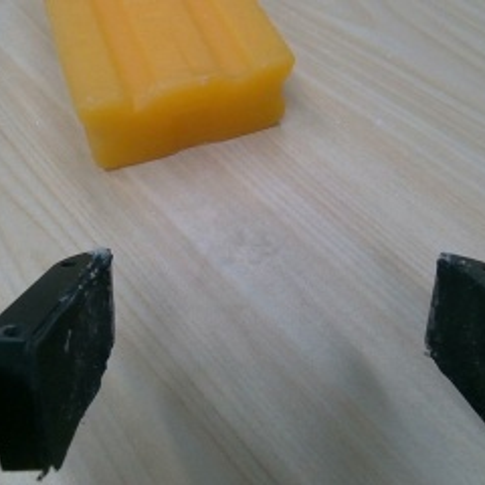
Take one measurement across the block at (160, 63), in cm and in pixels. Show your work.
Real span ≈ 7.0 cm
Edges: (68, 88), (275, 32)
Apparent span = √((275 − 68)² + (88 − 32)²) = 214 px
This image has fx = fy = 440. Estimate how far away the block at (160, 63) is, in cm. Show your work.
Distance from the camera = focal length × real span / apparent span = 440 × 7.0 / 214 = 14.4 cm
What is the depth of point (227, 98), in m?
0.140
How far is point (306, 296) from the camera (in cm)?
13.1
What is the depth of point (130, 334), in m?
0.125
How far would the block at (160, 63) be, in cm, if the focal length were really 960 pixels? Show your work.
Distance from the camera = focal length × real span / apparent span = 960 × 7.0 / 214 = 31.4 cm
